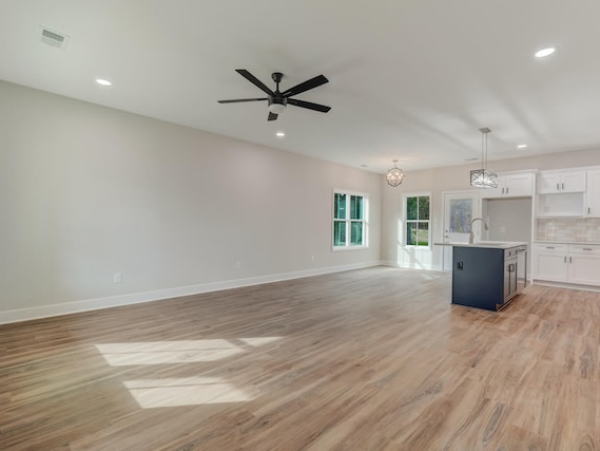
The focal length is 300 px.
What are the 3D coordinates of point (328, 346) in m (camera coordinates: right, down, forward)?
(0.29, 1.24, 3.05)

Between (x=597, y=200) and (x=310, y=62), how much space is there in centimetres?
650

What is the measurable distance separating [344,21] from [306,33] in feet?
1.15

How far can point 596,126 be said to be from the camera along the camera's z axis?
4823 mm

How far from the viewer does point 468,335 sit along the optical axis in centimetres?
341

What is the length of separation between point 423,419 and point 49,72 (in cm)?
493

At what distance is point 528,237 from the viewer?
7049 mm

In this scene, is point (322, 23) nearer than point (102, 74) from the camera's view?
Yes

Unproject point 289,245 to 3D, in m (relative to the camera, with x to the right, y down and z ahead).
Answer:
(-0.24, 0.46, 6.88)

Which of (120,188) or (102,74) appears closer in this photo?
(102,74)

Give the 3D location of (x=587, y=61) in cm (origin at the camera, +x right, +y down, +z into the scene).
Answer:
(289, -164, 299)

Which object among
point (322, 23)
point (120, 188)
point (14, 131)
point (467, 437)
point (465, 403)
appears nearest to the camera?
point (467, 437)

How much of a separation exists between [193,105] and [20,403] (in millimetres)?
3676

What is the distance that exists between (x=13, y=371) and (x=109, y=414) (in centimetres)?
125

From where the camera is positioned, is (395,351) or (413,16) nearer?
(413,16)

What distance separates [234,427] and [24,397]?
1573 mm

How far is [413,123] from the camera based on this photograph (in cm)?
483

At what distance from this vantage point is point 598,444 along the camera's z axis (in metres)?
1.71

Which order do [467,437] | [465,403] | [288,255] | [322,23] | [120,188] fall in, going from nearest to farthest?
[467,437]
[465,403]
[322,23]
[120,188]
[288,255]

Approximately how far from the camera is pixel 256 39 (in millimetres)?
2739

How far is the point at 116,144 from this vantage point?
14.6 ft

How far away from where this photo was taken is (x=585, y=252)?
5.84 meters

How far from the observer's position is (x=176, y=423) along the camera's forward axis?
73.8 inches
